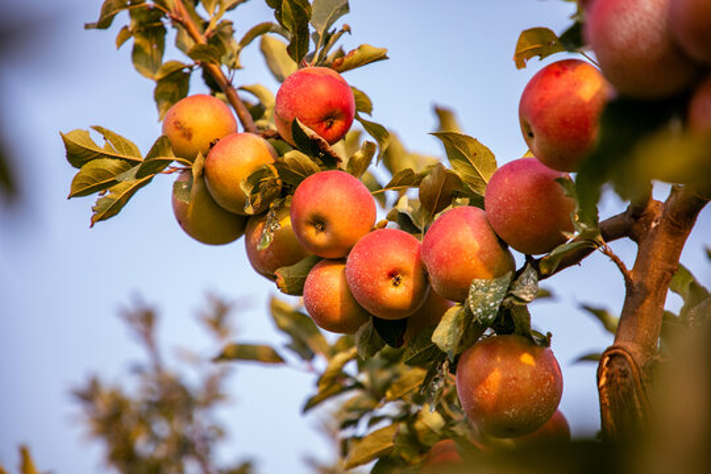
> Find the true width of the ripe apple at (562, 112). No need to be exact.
7 centimeters
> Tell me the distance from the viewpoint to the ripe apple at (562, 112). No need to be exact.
61 centimeters
